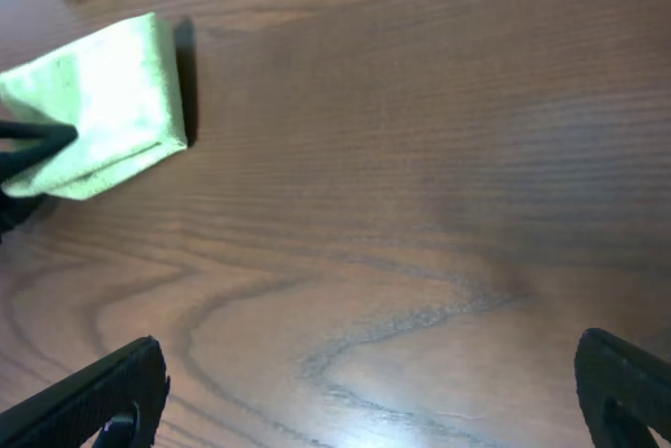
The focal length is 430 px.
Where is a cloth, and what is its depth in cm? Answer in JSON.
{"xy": [98, 86], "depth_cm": 31.4}
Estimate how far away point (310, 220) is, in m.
0.24
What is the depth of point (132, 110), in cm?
30.1
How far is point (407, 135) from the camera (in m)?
0.23
